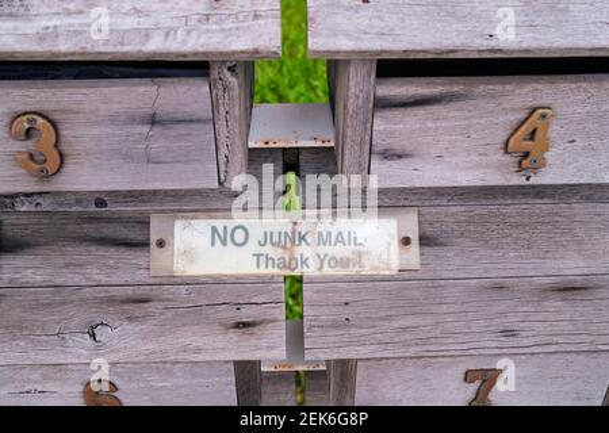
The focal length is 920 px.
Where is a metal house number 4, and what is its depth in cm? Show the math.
Pixel: (532, 138)
Edges: (524, 169), (543, 108)
Size in pixels = sqrt((543 - 524)**2 + (169 - 108)**2) = 64 px
Real size ~ 4.7 cm
Depth = focal length * real size / size in pixels = 920 * 4.7 / 64 = 67.6 cm
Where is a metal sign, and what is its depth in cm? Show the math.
Pixel: (283, 246)
Edges: (153, 246), (416, 246)
Size in pixels = 416 - 153 = 263 px
Real size ~ 21.9 cm
Depth = focal length * real size / size in pixels = 920 * 21.9 / 263 = 76.6 cm
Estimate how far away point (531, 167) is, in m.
0.691
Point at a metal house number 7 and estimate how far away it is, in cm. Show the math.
Pixel: (485, 384)
Edges: (478, 405), (486, 370)
Size in pixels = sqrt((486 - 478)**2 + (405 - 370)**2) = 36 px
Real size ~ 3.4 cm
Depth = focal length * real size / size in pixels = 920 * 3.4 / 36 = 86.9 cm
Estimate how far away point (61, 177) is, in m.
0.686
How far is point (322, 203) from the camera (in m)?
0.766
